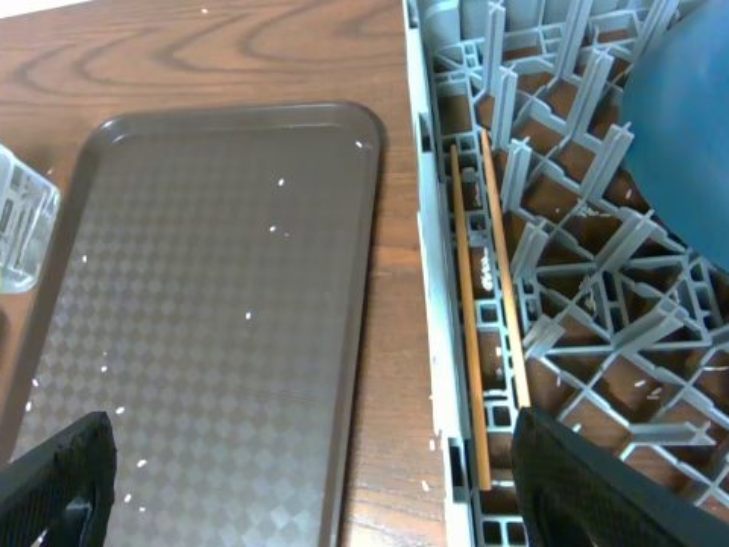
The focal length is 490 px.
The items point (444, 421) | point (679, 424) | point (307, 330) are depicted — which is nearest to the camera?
point (444, 421)

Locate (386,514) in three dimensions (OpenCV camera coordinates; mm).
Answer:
(14, 160, 329)

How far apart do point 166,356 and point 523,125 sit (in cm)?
33.6

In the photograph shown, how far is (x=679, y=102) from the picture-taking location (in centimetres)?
28.0

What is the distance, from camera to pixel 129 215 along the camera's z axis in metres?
0.438

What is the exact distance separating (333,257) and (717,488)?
0.887 feet

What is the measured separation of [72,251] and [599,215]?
0.445 m

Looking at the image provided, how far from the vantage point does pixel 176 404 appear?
373 millimetres

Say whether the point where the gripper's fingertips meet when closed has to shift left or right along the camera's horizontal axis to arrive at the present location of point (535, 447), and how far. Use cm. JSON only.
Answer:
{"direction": "right", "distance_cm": 3.7}

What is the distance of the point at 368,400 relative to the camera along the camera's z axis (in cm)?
35.4

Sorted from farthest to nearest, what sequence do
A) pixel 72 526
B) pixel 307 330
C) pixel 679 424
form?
pixel 307 330 > pixel 679 424 > pixel 72 526

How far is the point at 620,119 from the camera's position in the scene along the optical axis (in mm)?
305

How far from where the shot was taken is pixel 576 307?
0.325 meters

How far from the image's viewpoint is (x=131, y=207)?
44.1 centimetres

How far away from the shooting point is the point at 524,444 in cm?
8.5

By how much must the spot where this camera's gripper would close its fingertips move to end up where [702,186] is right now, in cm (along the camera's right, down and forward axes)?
(18.2, -7.9, 17.5)

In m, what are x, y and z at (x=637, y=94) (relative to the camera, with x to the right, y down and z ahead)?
(0.157, -0.104, 0.300)

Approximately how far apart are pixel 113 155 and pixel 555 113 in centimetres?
40.0

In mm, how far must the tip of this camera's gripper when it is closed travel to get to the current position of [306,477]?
271

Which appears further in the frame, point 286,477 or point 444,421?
point 286,477

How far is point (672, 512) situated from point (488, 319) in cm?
29.0

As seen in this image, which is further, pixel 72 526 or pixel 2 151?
pixel 2 151

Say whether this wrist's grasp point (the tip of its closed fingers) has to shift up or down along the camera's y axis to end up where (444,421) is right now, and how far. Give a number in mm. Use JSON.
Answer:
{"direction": "down", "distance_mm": 38}

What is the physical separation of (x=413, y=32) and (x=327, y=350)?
22.6cm

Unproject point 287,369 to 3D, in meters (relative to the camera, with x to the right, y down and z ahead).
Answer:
(-0.058, 0.072, 0.367)

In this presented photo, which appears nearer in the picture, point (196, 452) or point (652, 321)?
point (652, 321)

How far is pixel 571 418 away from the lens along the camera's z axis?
0.323 metres
